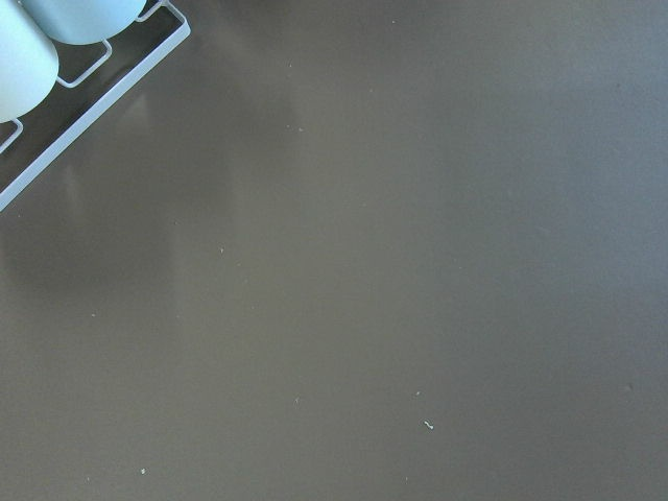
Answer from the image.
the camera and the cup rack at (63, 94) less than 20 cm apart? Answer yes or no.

no

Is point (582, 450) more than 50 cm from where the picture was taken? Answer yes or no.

no

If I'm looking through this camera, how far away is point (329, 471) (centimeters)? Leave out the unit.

34.8

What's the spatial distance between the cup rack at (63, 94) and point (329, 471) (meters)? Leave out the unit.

0.340

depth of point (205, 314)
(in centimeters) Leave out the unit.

35.4

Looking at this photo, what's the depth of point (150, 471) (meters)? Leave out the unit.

0.340

